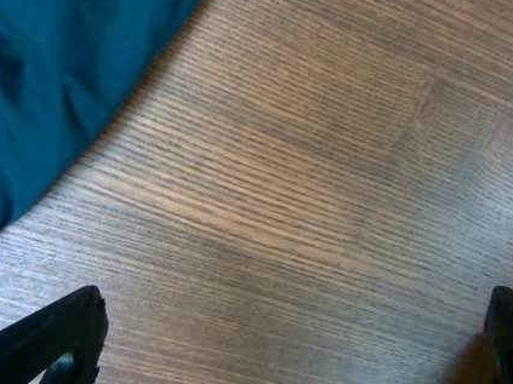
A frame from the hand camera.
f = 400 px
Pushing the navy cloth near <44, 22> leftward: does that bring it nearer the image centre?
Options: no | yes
no
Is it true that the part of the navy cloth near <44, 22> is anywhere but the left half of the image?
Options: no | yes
no
